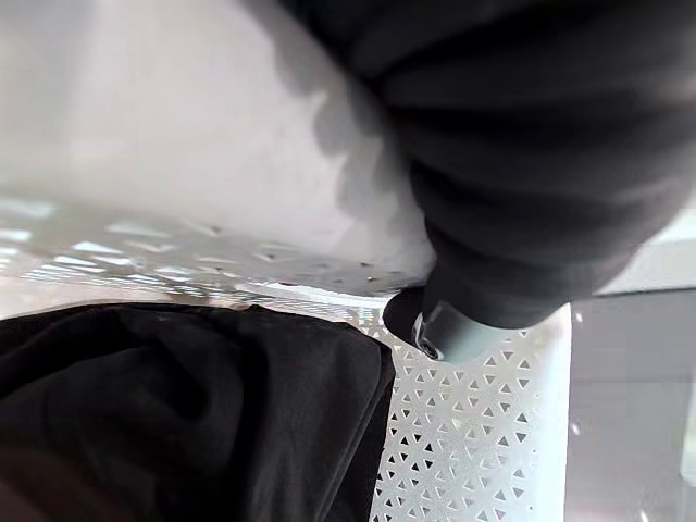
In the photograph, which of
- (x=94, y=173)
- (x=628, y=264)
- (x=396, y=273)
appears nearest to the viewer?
(x=94, y=173)

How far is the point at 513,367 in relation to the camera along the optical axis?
18.4 cm

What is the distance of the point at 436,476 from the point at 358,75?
210 mm

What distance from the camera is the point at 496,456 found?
182 mm

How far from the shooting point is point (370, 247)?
7.7 centimetres

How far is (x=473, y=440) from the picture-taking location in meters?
0.189

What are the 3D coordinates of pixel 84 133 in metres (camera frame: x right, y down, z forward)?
(-0.032, -0.017, 0.039)

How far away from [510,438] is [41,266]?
212 mm

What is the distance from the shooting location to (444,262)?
76 millimetres

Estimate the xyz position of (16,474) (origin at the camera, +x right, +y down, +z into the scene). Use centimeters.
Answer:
(-7.6, 4.5, 7.2)

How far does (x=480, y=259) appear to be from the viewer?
0.069 metres

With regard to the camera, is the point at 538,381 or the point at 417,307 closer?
the point at 417,307

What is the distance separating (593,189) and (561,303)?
32 millimetres

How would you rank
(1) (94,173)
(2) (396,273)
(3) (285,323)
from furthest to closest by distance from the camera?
(3) (285,323)
(2) (396,273)
(1) (94,173)

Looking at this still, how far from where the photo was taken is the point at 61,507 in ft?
0.245

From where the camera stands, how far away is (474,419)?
191 millimetres

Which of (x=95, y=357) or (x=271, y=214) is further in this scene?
(x=95, y=357)

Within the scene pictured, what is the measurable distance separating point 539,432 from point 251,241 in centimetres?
18.2

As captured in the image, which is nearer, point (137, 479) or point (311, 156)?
point (311, 156)

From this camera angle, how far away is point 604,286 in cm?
7.1

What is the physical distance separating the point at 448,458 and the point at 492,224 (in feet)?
0.585

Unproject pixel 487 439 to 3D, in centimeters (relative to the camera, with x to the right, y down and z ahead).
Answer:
(7.4, 9.4, 18.6)

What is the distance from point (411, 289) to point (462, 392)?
0.395 ft
